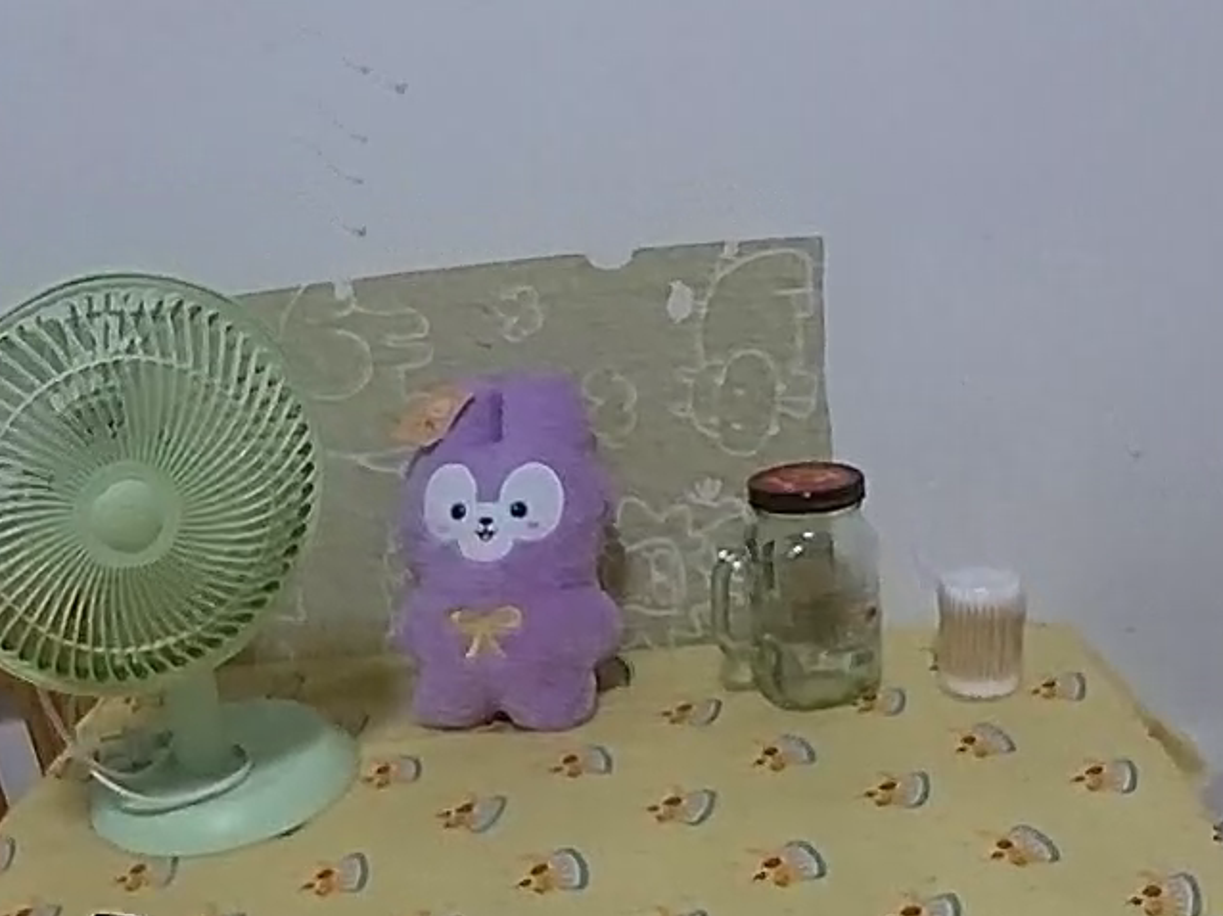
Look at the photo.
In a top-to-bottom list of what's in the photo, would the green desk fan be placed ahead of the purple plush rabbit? yes
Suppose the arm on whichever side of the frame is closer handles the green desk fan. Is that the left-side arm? yes
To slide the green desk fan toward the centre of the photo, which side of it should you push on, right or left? left
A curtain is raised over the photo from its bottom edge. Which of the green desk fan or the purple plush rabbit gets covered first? the purple plush rabbit
